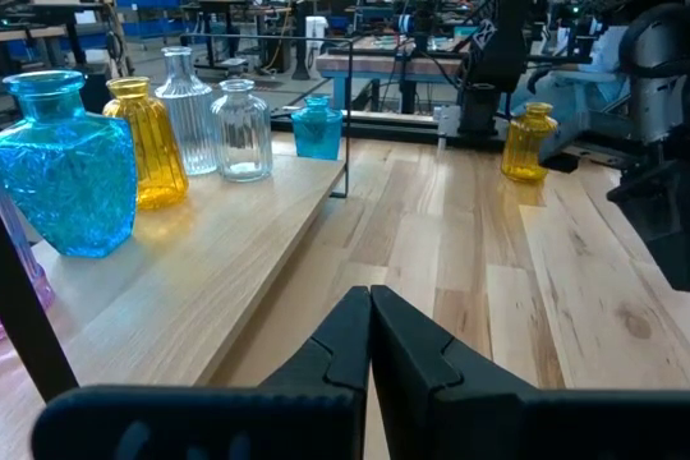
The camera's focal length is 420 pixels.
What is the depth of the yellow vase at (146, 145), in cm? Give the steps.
Real size ≈ 11.4 cm
Edges: (122, 78), (168, 204)
Size in the image = sqrt((168 - 122)^2 + (204 - 78)^2) = 134 px
Depth = focal length * real size / size in the image = 420 * 11.4 / 134 = 35.7 cm
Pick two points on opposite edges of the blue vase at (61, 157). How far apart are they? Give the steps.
Real size ≈ 12.9 cm
Edges: (61, 70), (61, 253)
Size in the image = 253 - 70 = 183 px
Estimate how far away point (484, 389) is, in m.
0.057
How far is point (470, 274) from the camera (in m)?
0.373
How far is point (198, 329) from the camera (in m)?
0.248
